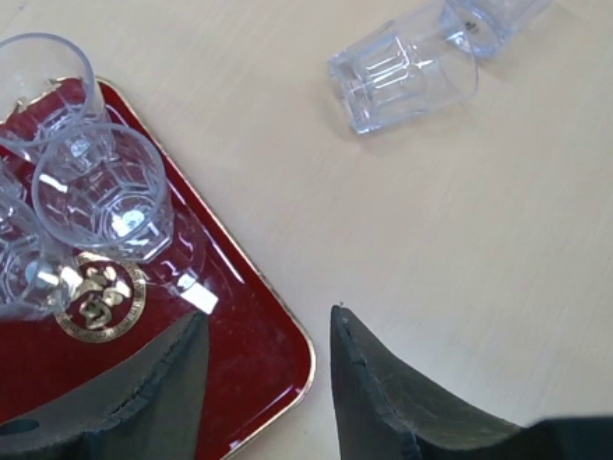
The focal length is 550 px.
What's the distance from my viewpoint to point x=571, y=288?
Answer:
Depth: 33.1 cm.
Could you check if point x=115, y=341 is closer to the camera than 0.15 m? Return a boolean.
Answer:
false
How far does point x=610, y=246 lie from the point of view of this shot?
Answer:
I'd say 33.9 cm.
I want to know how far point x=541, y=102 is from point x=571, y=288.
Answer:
About 12.2 cm.
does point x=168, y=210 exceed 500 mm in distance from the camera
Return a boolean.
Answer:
false
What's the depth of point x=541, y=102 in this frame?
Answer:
Roughly 36.5 cm from the viewpoint.
